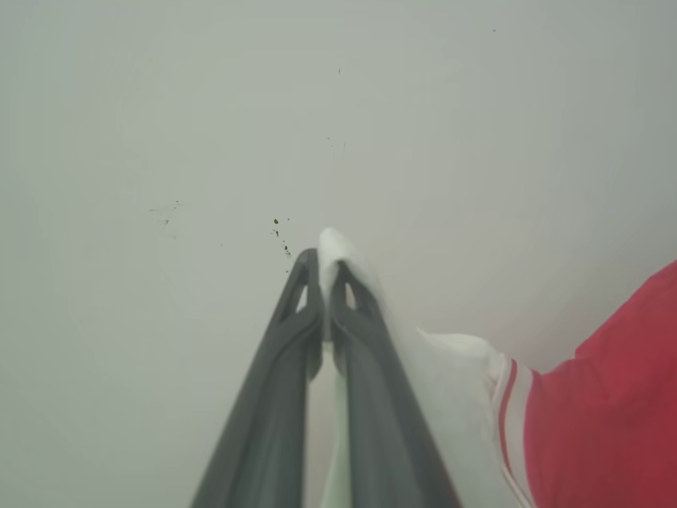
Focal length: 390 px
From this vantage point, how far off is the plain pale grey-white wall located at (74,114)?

Roughly 13.1 in

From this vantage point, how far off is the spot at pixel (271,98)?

Roughly 13.8 in

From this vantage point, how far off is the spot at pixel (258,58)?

Roughly 13.5 in

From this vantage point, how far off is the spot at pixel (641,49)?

Roughly 14.4 in

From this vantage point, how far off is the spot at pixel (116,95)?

Roughly 13.2 in

